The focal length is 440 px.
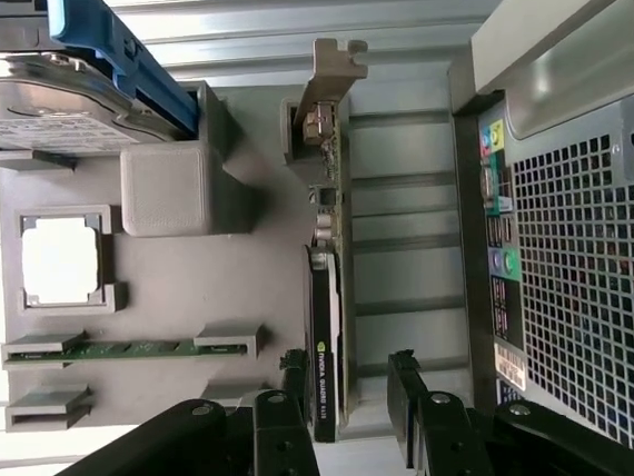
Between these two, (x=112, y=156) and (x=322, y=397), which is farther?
(x=112, y=156)

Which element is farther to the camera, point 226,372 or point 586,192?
point 226,372

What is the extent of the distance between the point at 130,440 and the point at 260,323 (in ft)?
0.618

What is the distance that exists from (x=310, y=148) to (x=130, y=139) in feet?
0.318

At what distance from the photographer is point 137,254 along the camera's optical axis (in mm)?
275

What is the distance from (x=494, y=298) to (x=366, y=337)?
0.268 ft

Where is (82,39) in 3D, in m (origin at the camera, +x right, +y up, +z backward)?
(-0.064, 0.054, -0.119)

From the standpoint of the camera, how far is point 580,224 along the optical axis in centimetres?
16.8

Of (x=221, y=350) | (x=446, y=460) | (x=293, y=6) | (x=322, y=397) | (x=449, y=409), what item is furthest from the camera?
(x=293, y=6)

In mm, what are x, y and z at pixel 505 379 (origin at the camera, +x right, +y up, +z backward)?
(110, -83, -252)

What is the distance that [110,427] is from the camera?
0.929 ft

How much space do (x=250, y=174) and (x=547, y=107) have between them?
167 mm

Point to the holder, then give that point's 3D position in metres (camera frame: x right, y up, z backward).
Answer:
(249, 284), at (-0.042, -0.029, -0.276)

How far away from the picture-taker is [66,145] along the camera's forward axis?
226mm

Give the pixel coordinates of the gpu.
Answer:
[328, 296]

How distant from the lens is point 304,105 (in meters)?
0.194

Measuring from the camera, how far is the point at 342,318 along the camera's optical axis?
206 mm

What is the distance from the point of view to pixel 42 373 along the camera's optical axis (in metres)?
0.274

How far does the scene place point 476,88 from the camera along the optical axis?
220mm
